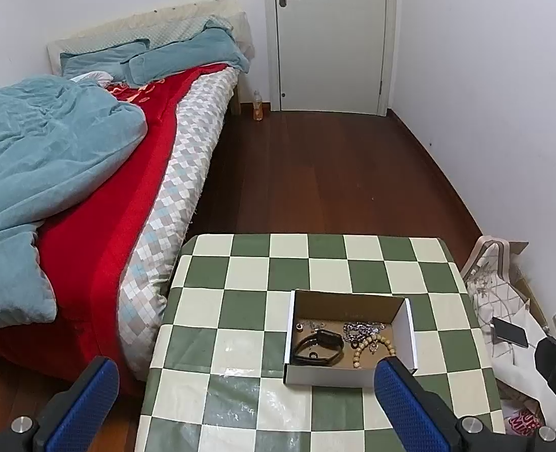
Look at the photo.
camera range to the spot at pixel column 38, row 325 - 48.2 cm.
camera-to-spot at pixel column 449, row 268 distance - 58.2 cm.
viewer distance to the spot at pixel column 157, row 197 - 71.8 cm.
